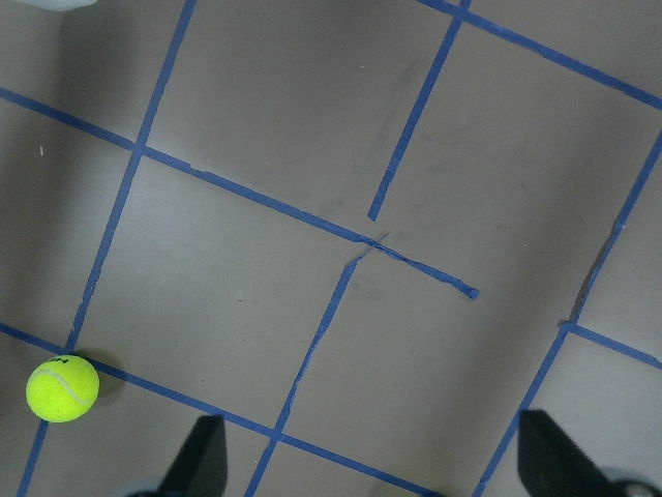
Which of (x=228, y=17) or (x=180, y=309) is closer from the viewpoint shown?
(x=228, y=17)

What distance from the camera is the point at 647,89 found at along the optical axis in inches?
18.39

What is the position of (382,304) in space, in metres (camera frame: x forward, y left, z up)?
(0.507, -0.053, -0.058)

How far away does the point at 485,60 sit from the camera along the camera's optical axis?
0.46 metres

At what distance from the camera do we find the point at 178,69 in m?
0.47

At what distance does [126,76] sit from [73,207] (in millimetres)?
144

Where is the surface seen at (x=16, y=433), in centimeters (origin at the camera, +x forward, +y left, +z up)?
(53.6, 35.5, -20.6)

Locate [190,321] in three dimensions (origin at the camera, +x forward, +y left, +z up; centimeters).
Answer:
(51.2, 15.1, -7.6)

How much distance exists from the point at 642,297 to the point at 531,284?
0.392ft

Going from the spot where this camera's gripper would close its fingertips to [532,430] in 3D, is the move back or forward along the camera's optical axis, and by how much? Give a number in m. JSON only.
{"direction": "back", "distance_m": 0.025}

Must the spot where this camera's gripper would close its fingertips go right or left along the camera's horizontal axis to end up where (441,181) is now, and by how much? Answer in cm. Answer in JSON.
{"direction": "right", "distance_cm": 9.8}

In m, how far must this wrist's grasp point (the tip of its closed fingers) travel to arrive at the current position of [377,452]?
0.41

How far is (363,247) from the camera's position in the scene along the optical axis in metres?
0.50

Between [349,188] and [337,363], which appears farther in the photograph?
[337,363]

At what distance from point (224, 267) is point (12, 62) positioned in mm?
288

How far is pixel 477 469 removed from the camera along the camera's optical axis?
1.767ft

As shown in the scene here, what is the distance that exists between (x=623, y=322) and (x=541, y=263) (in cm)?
11.1

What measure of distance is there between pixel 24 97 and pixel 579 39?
0.55m

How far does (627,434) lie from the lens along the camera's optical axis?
1.738 feet

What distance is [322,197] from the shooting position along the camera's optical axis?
488mm

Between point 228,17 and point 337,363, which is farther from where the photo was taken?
point 337,363

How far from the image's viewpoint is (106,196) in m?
0.49

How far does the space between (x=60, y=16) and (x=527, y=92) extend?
45.9 cm

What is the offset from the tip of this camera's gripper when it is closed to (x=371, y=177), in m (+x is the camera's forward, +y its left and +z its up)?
(0.324, -0.028, 0.131)

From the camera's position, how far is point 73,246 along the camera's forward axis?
19.67 inches
